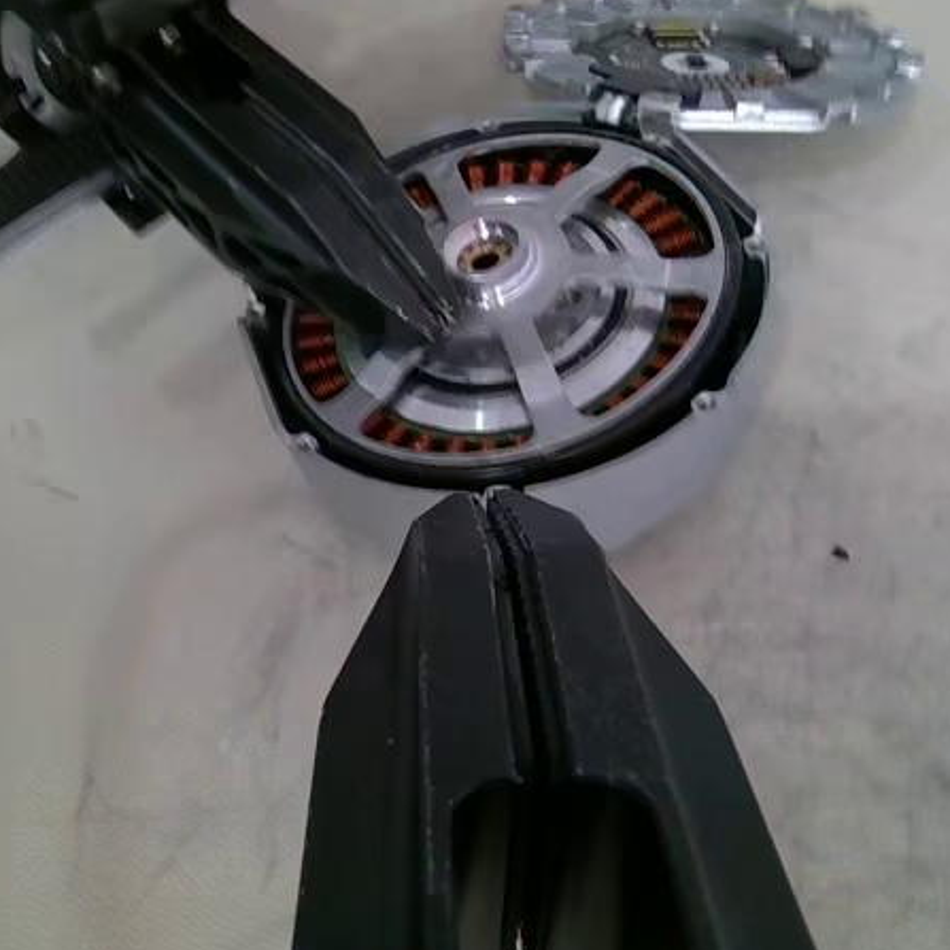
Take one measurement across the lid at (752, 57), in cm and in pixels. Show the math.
True span ≈ 10.2 cm
Edge pixels: (506, 57), (923, 57)
Apparent span = 923 - 506 = 417 px
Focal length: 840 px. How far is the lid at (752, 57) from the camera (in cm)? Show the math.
Depth = focal length · true span / apparent span = 840 · 10.2 / 417 = 20.5 cm
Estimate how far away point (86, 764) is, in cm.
15.3
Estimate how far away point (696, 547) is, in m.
0.148
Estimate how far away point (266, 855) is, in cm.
13.7
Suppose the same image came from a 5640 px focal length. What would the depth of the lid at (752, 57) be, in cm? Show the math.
Depth = focal length · true span / apparent span = 5640 · 10.2 / 417 = 138.0 cm
